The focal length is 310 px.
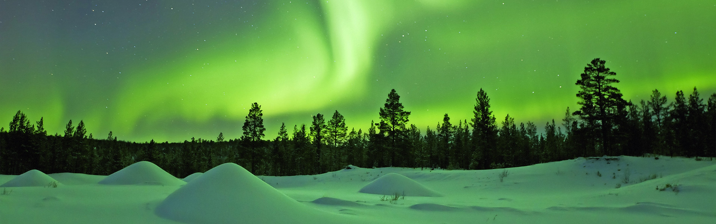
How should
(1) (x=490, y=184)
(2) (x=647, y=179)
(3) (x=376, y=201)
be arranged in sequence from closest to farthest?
(3) (x=376, y=201), (2) (x=647, y=179), (1) (x=490, y=184)

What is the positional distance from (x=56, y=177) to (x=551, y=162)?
4315 centimetres

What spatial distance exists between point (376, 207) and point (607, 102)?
96.3 feet

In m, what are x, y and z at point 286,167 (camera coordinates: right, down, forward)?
(-14.78, 11.46, 64.31)

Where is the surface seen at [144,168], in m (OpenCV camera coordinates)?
(-13.00, 3.42, 18.95)

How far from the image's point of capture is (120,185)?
15.8 m

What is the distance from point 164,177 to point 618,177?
2585 centimetres

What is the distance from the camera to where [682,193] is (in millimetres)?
9102

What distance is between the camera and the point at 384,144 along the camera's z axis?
138ft

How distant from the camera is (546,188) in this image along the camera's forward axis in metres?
16.7

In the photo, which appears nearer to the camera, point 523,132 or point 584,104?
point 584,104

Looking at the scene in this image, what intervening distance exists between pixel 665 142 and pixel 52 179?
67.6m

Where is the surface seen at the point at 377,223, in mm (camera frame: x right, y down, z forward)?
(411, 2303, 6406)

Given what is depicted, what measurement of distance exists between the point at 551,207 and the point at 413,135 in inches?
2418

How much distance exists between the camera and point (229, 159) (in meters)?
70.4

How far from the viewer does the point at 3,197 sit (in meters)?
7.17

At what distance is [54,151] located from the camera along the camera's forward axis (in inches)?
2247

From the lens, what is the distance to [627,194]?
10.2 meters

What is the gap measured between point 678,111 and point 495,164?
2399 centimetres

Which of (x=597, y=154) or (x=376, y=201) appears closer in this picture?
(x=376, y=201)

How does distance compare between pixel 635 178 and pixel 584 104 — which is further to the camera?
pixel 584 104

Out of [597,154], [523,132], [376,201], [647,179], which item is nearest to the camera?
[376,201]

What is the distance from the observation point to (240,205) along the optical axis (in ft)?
21.4
